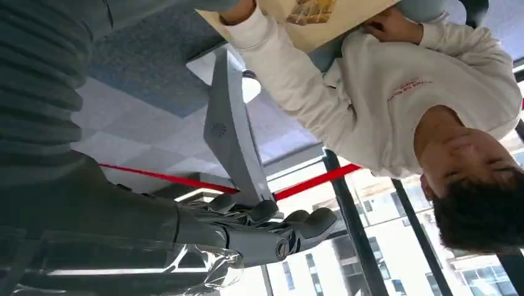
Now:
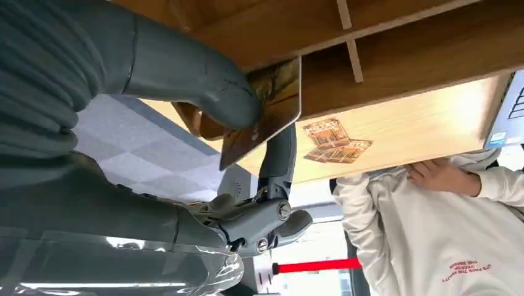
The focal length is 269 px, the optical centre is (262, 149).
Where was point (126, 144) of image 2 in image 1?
[97, 122]
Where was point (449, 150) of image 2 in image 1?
out of view
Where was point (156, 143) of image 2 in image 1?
[127, 114]
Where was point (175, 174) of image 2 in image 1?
[154, 146]
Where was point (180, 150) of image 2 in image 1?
[153, 117]
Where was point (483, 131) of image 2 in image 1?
out of view
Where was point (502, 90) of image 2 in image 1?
out of view
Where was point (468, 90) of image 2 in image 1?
out of view
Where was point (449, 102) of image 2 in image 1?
out of view
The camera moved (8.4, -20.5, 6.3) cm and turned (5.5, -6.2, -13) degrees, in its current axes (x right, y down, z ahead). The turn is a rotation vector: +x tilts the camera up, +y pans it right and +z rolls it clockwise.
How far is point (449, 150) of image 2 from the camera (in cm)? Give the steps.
In image 1: out of view, so can't triangulate
Depth by eye ≈ 48.3 cm
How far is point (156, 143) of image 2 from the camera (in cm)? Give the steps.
In image 1: (127, 114)
Lens distortion: small
With the camera's turn undone = (127, 114) rotated by (-5.5, 6.2, 13) degrees = (171, 116)
Disparity in y = 116 - 143 = -27 px
Pixels from centre = 116 - 149 = -33 px
Depth = (focal length * move down - pixels from centre * move ahead) / disparity = (269 * (-20.5) - (-33) * 6.3) / (-27) = (-5514.5 - (-207.9)) / (-27) = -5306.6 / (-27) = 196.5 cm
